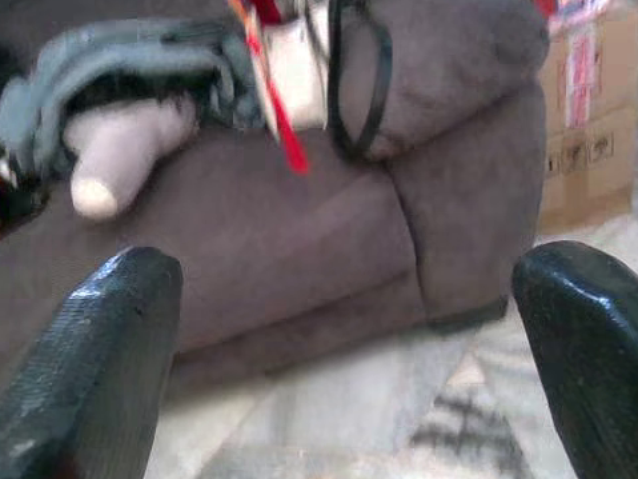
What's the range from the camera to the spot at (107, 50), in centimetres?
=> 84.7 cm
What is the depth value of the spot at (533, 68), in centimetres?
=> 67.6 cm
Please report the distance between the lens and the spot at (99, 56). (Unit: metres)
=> 0.839 m
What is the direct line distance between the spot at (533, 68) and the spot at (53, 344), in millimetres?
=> 718 mm
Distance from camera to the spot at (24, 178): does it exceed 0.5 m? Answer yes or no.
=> yes
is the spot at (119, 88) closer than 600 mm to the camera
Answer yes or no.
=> no
